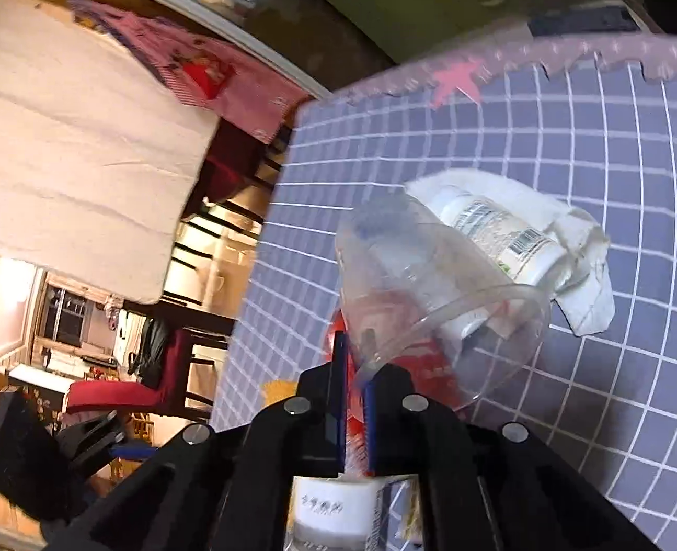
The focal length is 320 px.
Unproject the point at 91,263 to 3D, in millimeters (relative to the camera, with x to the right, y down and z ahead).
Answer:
(-769, -28, 788)

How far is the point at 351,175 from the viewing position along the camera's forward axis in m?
0.311

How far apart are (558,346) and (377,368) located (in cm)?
11.8

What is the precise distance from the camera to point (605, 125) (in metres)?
0.138

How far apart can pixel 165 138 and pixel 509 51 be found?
1.075 metres

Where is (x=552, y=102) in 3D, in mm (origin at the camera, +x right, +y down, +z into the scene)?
(149, -120, 165)

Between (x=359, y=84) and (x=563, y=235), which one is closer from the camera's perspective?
(x=563, y=235)

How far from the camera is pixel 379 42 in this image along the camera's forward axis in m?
1.244

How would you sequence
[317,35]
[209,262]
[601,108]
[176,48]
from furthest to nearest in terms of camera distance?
[209,262]
[317,35]
[176,48]
[601,108]

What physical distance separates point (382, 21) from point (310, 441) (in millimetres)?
1588

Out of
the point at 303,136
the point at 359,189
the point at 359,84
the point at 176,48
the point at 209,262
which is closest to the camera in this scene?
the point at 359,189

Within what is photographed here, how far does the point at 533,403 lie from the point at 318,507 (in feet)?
0.479

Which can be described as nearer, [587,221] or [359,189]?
[587,221]

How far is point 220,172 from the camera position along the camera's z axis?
1453 mm

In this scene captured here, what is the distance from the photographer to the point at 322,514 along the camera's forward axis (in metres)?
0.166

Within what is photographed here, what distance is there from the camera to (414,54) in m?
1.273

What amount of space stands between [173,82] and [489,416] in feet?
3.735

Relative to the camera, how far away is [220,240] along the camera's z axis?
8.235 feet

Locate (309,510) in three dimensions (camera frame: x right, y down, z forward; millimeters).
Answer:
(-20, 153, 169)

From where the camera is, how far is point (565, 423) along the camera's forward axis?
128mm

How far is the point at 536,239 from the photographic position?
0.137 meters

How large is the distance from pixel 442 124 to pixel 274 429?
253 mm

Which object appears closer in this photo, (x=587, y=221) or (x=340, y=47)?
(x=587, y=221)
